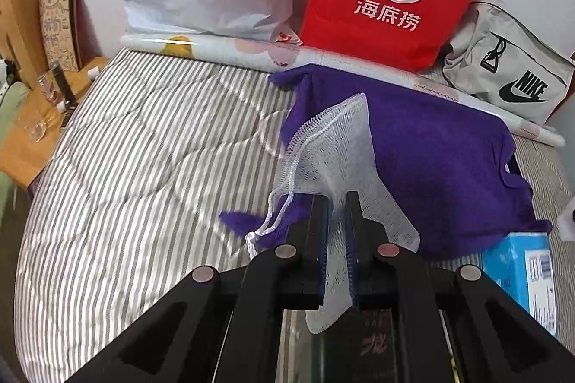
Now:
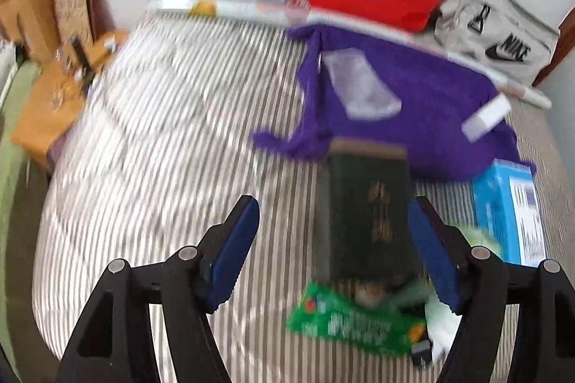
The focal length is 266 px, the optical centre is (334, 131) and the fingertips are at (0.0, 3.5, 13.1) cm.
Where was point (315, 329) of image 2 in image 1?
out of view
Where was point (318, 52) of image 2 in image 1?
[307, 102]
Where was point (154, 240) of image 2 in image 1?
[123, 324]
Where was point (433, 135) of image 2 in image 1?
[441, 199]
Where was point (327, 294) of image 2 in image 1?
out of view
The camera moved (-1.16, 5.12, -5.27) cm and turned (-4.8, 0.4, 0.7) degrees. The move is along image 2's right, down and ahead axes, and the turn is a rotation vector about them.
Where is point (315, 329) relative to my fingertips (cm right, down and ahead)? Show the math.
Same point in image 1: out of view, so can't triangulate
Depth ≈ 18.9 cm
Right of the camera ≈ -1.7 cm
Down from the camera ≈ 17.7 cm
From the fingertips = (right, down, depth) − fingertips = (-1.7, 17.7, 18.9) − (0.0, 3.5, 13.1) = (-1.7, 14.2, 5.8) cm
Between the fingers? no
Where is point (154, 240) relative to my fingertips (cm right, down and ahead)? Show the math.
Same point in image 1: (123, 324)
Lens distortion: too large to triangulate
Depth ≈ 19.1 cm
Right of the camera ≈ -16.7 cm
Down from the camera ≈ 10.2 cm
From the fingertips = (right, down, depth) − fingertips = (-16.7, 10.2, 19.1) − (0.0, 3.5, 13.1) = (-16.7, 6.7, 6.0) cm
Between the fingers? no
